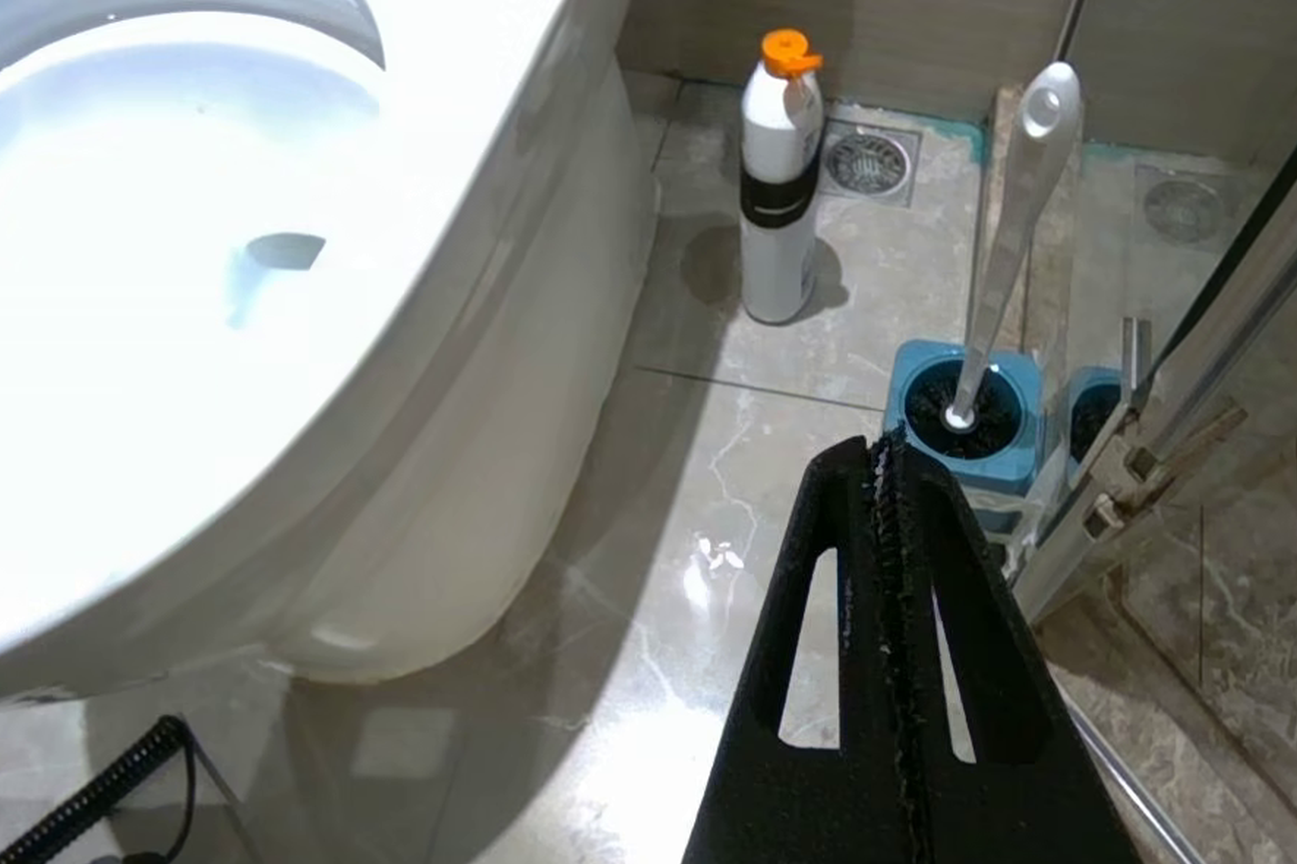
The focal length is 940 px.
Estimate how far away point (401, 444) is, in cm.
43.5
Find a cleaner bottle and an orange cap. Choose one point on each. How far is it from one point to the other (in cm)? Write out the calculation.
Cleaner bottle: pixel (780, 151), depth ≈ 67.7 cm
Orange cap: pixel (786, 44), depth ≈ 62.1 cm
Gap across the image ≈ 5.1 cm
Depth gap = 67.7 - 62.1 = 5.6 cm
Total distance = √(gap across the image² + depth gap²) = √(5.1² + 5.6²) = 7.6 cm
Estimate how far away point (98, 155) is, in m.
0.539
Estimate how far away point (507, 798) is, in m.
0.685
